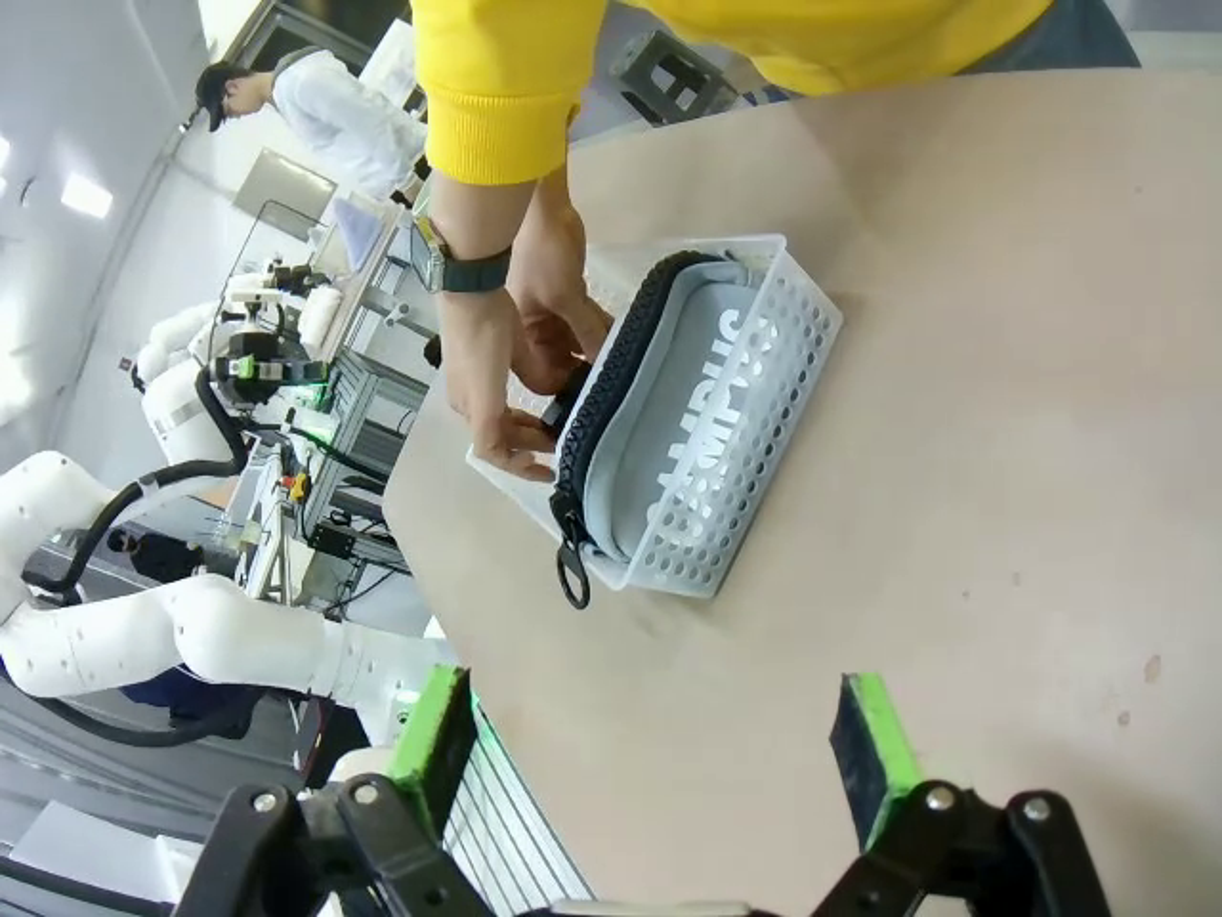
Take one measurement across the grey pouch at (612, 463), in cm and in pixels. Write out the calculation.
Actual size ≈ 21.5 cm
Edge pixels: (560, 576), (709, 256)
Apparent size = √((709 - 560)² + (576 - 256)²) = 353 px
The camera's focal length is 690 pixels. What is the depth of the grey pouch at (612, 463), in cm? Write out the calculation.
Depth = focal length · actual size / apparent size = 690 · 21.5 / 353 = 42.0 cm
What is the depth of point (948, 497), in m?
0.306
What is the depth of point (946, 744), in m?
0.262
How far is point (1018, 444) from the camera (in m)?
0.283
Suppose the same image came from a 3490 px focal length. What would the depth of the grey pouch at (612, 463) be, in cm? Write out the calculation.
Depth = focal length · actual size / apparent size = 3490 · 21.5 / 353 = 212.6 cm
